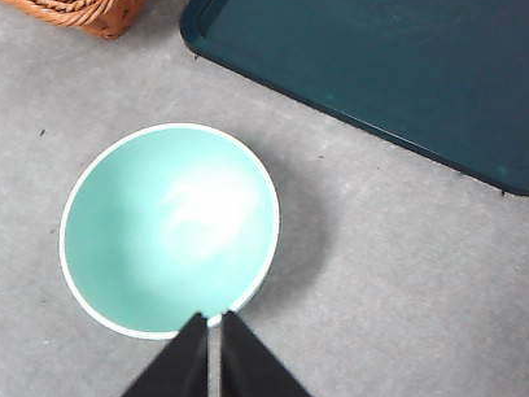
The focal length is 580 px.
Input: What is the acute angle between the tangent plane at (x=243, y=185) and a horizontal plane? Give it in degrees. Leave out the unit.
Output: 64
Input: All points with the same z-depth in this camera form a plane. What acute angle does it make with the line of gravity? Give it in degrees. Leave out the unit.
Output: 67
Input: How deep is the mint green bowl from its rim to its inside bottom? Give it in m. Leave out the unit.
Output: 0.055
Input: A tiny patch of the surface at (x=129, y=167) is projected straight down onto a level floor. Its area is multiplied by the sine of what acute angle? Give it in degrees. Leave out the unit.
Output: 21
